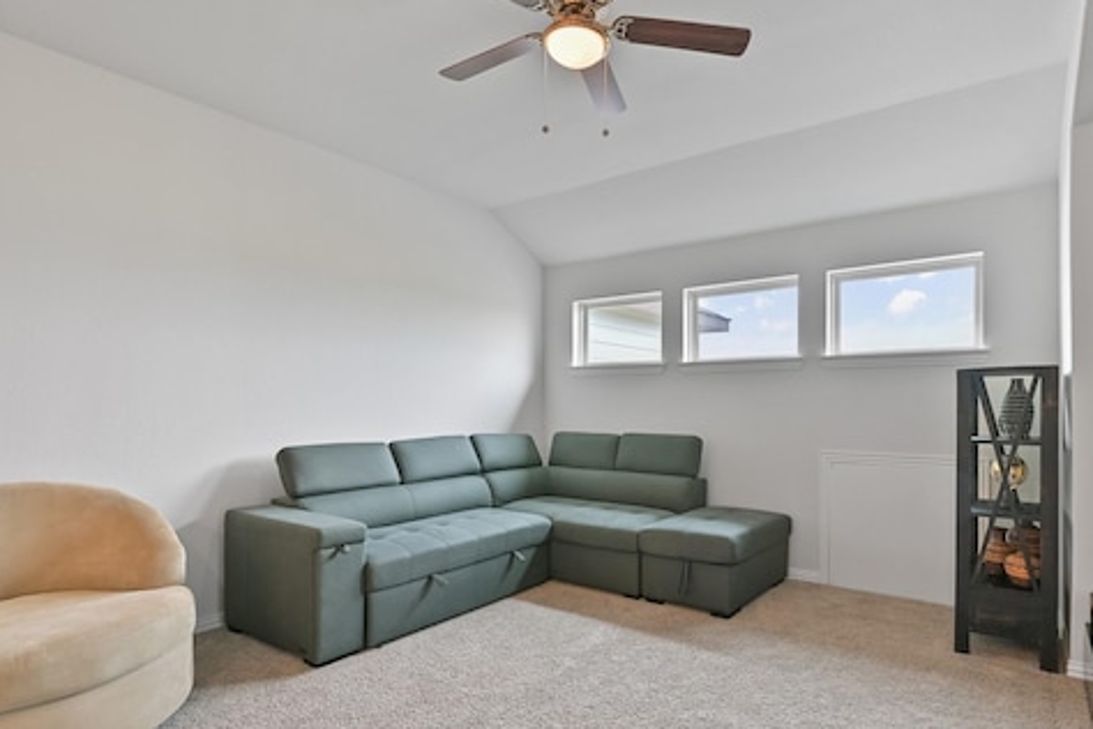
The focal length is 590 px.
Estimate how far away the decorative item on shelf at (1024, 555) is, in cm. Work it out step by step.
Edge pixels: (1024, 522), (1024, 587)
True size ≈ 31.4 cm
Size in pixels = 587 - 522 = 65 px
Depth = focal length × true size / size in pixels = 590 × 31.4 / 65 = 285.0 cm
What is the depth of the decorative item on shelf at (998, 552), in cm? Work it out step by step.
Edge pixels: (1003, 528), (989, 577)
True size ≈ 25.1 cm
Size in pixels = √((1003 - 989)² + (577 - 528)²) = 51 px
Depth = focal length × true size / size in pixels = 590 × 25.1 / 51 = 290.4 cm
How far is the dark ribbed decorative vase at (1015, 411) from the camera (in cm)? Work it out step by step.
Edge pixels: (1020, 377), (1012, 437)
True size ≈ 29.0 cm
Size in pixels = √((1020 - 1012)² + (437 - 377)²) = 61 px
Depth = focal length × true size / size in pixels = 590 × 29.0 / 61 = 280.5 cm
